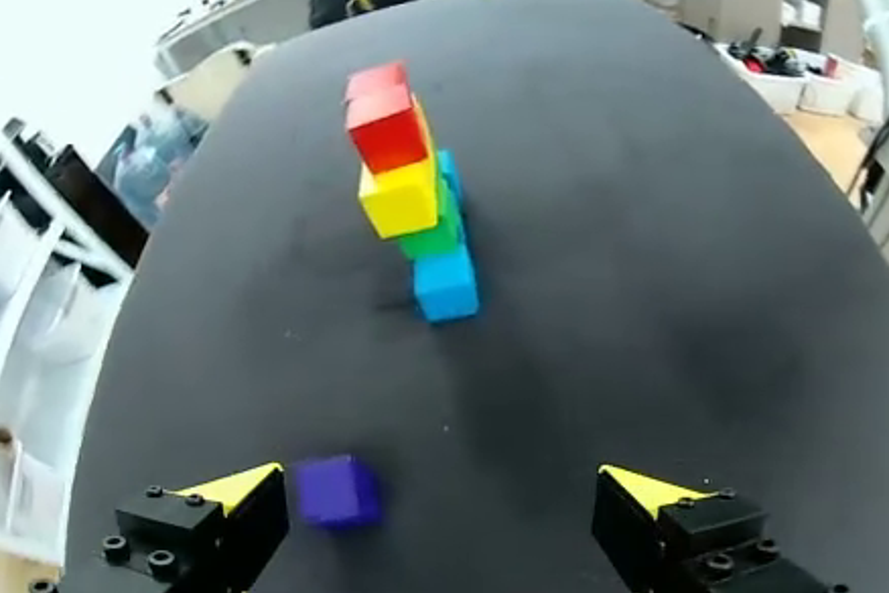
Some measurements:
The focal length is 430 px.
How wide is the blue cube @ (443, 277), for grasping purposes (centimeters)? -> 3.2
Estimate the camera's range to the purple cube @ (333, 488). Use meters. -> 0.181
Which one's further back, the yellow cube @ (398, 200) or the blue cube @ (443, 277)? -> blue cube
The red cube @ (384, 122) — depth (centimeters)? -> 17.6
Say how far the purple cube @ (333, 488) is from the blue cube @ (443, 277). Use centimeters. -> 12.2
